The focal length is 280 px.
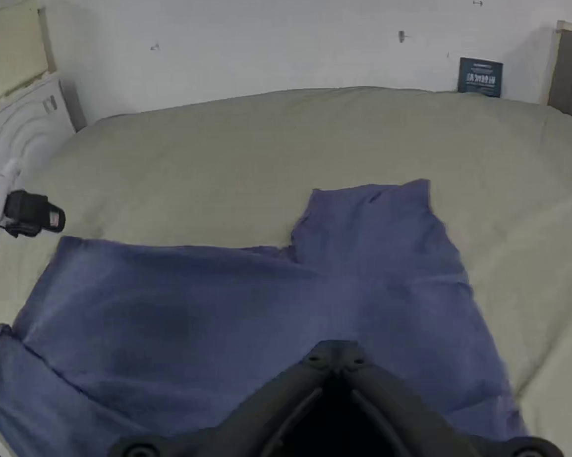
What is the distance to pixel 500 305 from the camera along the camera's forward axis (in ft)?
0.726

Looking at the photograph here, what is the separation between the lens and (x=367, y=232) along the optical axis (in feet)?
1.051

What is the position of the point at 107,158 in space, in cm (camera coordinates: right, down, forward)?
(-52.8, -19.3, 71.5)

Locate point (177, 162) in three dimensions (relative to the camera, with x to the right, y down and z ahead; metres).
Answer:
(-0.241, -0.141, 0.583)

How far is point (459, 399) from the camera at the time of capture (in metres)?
0.166

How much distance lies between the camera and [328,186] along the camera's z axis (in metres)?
0.419

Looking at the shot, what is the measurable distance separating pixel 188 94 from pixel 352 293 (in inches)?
44.85

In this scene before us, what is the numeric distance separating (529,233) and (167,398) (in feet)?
1.451

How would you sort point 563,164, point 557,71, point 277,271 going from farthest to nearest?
point 557,71, point 563,164, point 277,271

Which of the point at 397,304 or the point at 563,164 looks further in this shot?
the point at 563,164

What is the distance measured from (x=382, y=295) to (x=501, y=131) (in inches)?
20.89

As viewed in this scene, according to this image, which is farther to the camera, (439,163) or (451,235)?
(439,163)

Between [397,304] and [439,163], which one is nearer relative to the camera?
[397,304]

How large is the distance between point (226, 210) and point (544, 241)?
1.474 ft

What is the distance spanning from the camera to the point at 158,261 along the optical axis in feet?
1.011

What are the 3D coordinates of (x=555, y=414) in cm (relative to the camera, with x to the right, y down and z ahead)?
(22.2, 17.0, 12.8)

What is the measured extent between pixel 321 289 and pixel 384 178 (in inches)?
8.92

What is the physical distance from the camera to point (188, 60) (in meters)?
0.983

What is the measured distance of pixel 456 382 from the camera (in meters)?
0.178

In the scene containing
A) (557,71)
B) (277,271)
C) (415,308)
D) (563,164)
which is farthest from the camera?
(557,71)

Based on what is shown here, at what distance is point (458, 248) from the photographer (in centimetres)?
28.6

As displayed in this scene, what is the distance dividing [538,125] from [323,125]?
566 millimetres

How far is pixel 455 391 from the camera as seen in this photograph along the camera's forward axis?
172 millimetres
